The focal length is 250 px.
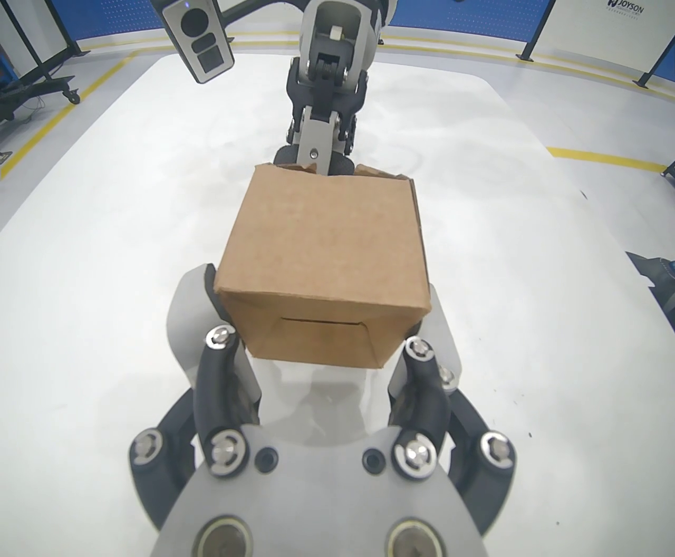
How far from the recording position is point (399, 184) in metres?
0.12

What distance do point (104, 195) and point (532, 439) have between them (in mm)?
384

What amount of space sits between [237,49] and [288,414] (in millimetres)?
2971

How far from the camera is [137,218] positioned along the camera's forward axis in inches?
8.43

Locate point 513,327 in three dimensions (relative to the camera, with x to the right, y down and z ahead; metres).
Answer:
(0.138, 0.032, 0.177)

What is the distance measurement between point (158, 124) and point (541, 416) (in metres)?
0.46

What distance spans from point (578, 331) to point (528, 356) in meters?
0.05

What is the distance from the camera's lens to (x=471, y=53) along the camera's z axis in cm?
222.3

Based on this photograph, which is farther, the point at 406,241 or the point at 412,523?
the point at 406,241

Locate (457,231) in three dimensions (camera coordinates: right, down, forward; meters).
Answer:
(0.122, -0.047, 0.226)

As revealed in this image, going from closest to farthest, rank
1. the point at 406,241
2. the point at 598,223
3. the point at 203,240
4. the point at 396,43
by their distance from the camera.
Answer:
the point at 406,241, the point at 203,240, the point at 598,223, the point at 396,43

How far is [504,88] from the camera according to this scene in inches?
71.85

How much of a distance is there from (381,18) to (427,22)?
10.352ft

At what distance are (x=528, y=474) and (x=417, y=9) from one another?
3.31 metres

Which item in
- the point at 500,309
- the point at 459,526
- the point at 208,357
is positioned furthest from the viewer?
the point at 500,309

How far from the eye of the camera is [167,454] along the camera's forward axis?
67 millimetres

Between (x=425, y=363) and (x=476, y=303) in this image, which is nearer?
(x=425, y=363)

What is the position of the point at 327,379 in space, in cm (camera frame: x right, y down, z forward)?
(0.3, 5.8, 15.3)

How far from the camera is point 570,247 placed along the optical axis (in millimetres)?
224

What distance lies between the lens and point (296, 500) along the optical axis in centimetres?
5.0

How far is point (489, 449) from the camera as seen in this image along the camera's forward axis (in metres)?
0.07

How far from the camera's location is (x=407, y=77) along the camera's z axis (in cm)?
41.2

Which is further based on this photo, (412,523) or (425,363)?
(425,363)
